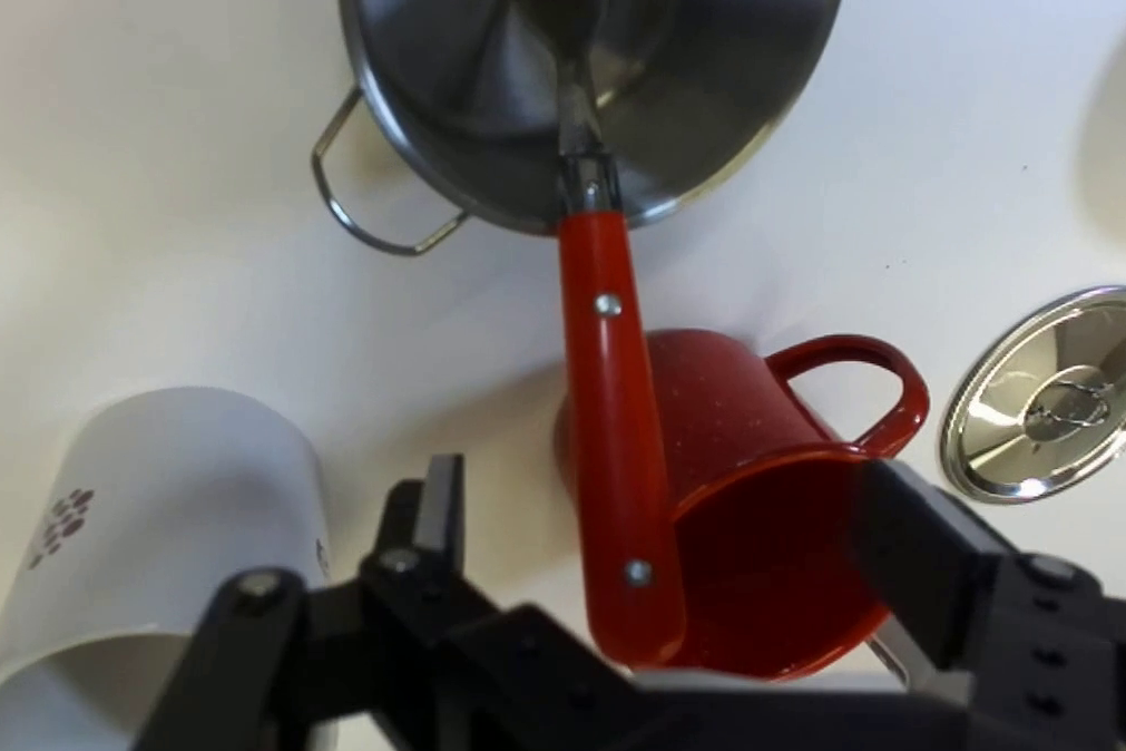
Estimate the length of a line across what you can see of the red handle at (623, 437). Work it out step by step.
Actual size ≈ 1.5 cm
Endpoints: (573, 444), (660, 433)
Apparent size = √((660 - 573)² + (444 - 433)²) = 88 px
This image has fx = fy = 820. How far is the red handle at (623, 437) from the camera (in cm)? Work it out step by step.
Depth = focal length · actual size / apparent size = 820 · 1.5 / 88 = 14.0 cm
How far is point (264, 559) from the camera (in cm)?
19.6
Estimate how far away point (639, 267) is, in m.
0.25
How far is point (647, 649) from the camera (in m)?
0.13
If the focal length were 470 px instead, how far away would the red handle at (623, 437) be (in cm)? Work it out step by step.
Depth = focal length · actual size / apparent size = 470 · 1.5 / 88 = 8.0 cm
